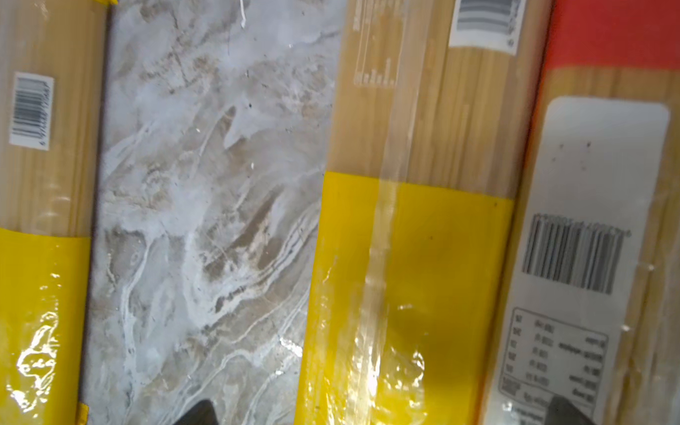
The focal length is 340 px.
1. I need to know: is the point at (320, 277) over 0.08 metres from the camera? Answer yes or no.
Yes.
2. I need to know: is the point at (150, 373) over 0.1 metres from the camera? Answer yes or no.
Yes.
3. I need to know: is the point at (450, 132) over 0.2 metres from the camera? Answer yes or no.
No.
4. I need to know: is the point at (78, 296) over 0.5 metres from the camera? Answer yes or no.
No.
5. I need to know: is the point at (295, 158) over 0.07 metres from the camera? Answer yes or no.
Yes.
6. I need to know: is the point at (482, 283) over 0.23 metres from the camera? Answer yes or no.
No.
